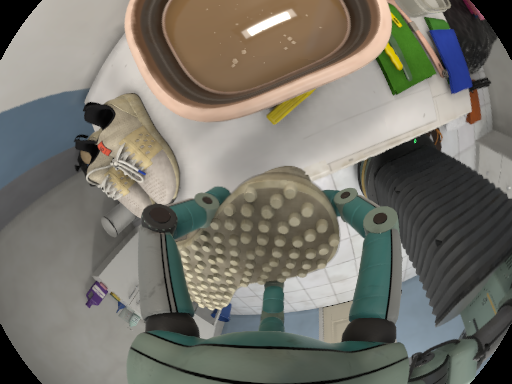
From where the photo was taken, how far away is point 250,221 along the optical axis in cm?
9.6

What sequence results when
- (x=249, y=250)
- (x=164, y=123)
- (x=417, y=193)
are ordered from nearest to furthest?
(x=249, y=250), (x=164, y=123), (x=417, y=193)

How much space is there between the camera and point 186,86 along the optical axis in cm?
20.3

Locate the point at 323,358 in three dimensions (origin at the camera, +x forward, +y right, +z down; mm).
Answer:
(18, 11, 28)

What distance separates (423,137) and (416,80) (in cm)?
69.9

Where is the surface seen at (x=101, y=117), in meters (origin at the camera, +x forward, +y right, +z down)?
(0.249, -0.342, -0.165)

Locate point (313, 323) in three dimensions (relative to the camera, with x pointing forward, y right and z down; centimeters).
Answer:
(168.0, 73.3, 167.7)

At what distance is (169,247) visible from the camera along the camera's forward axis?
61 mm

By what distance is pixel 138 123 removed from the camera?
11.26 inches

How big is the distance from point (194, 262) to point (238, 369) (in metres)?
0.13

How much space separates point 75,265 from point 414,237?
7.852 ft

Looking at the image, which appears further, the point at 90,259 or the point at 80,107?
the point at 90,259

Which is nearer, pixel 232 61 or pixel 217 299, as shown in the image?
pixel 217 299

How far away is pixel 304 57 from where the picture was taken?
0.18 meters

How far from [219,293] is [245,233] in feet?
0.30

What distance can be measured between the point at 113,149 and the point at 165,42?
216 mm

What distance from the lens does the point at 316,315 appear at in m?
1.76

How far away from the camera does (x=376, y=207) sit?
0.236 ft

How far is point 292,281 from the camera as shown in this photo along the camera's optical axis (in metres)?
1.61

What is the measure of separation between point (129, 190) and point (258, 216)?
0.41 metres

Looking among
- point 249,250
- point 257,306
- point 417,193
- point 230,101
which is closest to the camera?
point 249,250

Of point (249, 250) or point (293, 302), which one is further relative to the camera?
point (293, 302)

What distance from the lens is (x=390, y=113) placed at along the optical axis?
0.23 m
